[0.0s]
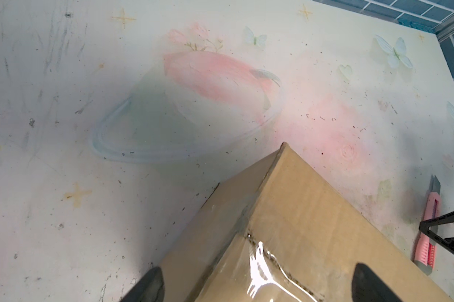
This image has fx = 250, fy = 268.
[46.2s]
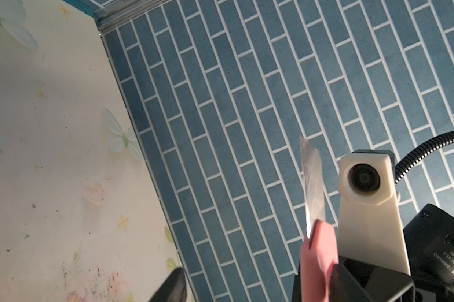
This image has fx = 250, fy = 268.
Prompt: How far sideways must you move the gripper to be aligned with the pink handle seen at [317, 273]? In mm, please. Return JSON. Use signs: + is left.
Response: {"left_mm": -25}

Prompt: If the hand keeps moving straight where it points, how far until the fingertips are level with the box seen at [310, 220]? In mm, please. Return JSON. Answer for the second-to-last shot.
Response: {"answer_mm": 59}

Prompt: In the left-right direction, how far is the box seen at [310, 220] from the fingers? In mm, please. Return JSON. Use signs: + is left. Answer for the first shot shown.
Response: {"left_mm": -37}

